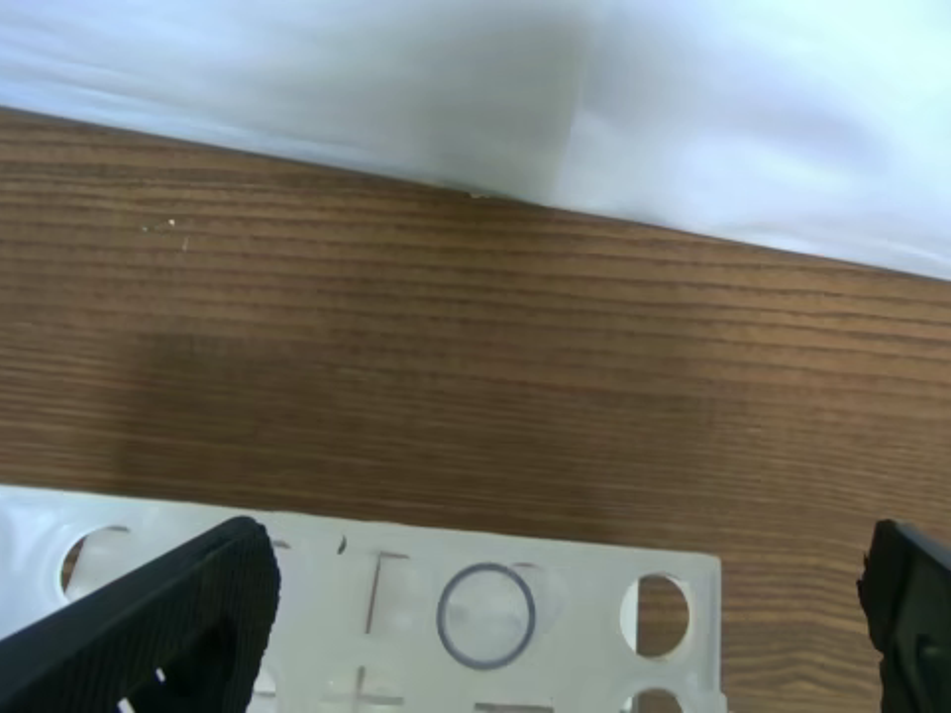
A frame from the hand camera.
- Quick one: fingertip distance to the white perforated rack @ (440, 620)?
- approximately 0.060 m
